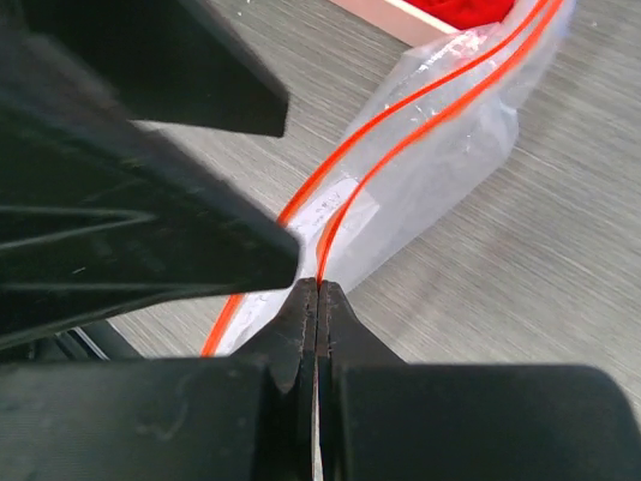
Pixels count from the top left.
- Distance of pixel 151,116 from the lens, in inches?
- approximately 5.4 in
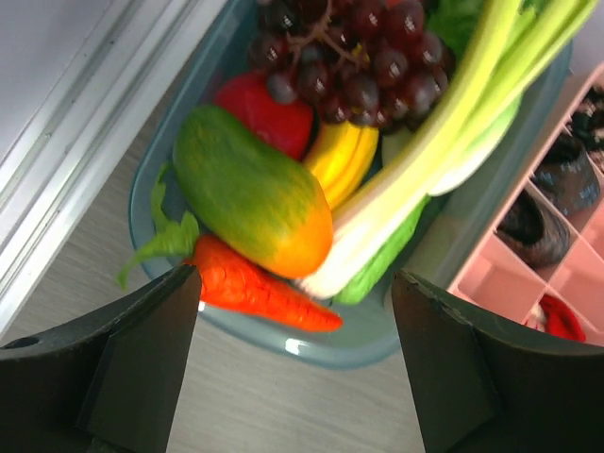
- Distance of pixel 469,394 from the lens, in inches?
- approximately 3.2 in
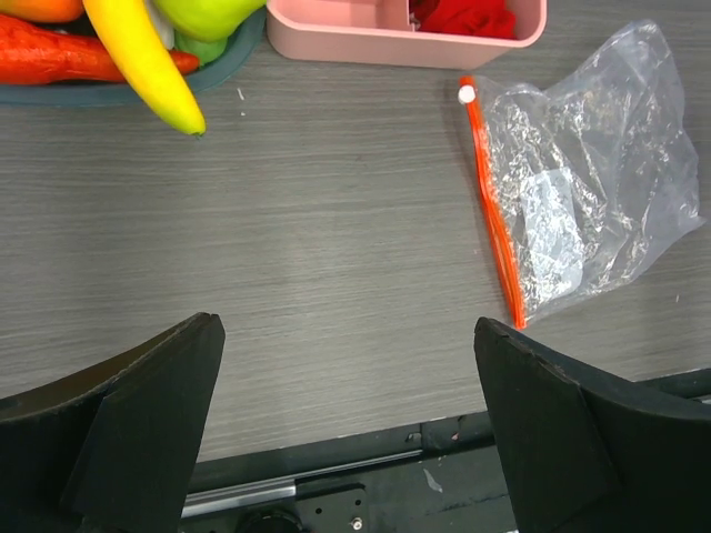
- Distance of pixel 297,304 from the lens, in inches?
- approximately 16.3 in
